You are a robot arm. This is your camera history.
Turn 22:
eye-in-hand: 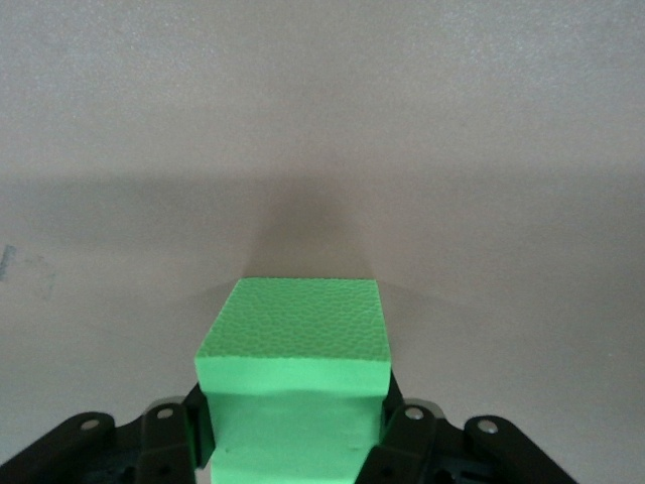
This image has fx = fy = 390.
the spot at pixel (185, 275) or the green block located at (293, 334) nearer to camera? the green block located at (293, 334)
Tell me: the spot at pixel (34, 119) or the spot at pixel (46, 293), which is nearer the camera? the spot at pixel (34, 119)
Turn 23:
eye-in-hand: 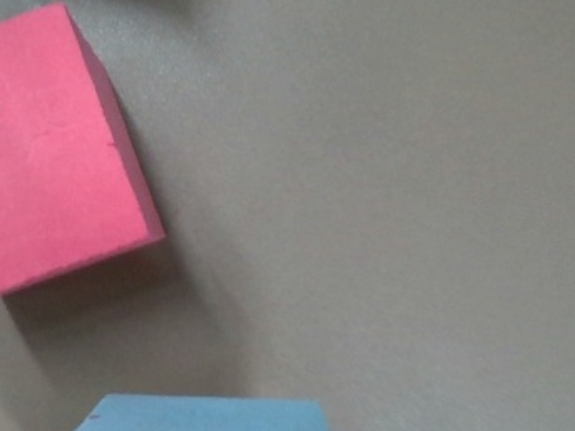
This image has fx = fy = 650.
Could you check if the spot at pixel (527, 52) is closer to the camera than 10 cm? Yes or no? no
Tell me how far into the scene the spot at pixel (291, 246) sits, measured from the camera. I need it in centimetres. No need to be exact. 22 cm
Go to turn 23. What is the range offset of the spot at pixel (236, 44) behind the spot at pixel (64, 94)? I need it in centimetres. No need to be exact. 7 cm
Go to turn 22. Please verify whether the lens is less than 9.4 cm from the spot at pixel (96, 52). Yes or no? no
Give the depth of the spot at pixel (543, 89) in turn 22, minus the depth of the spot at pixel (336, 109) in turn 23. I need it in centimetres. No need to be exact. -8 cm
